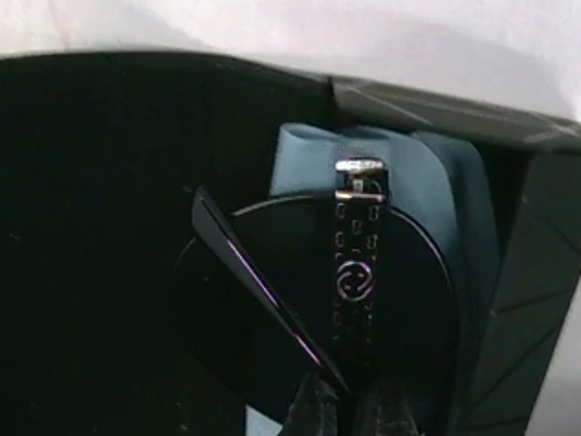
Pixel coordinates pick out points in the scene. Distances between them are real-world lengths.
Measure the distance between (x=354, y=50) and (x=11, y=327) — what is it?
0.09m

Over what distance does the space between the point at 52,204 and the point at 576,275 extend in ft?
0.33

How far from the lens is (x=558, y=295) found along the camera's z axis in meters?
0.13

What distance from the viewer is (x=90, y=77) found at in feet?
0.45

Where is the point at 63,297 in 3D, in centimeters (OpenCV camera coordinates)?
(-4.6, 1.7, 15.3)

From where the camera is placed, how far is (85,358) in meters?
0.16

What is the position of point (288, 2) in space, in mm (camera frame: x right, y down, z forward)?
(0, -38, 134)

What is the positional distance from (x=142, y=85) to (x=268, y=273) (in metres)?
0.04

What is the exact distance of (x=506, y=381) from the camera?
136 mm

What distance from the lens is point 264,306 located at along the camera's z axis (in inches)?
5.42

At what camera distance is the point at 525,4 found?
0.13 metres

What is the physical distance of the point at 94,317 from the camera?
15.5 cm

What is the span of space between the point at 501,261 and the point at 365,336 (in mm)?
30

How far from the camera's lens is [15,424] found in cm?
16.3

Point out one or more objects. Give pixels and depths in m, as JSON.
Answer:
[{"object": "blue cloth", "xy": [446, 195], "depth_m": 0.132}, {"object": "black sunglasses", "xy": [323, 286], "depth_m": 0.136}]

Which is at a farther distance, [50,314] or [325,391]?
[50,314]
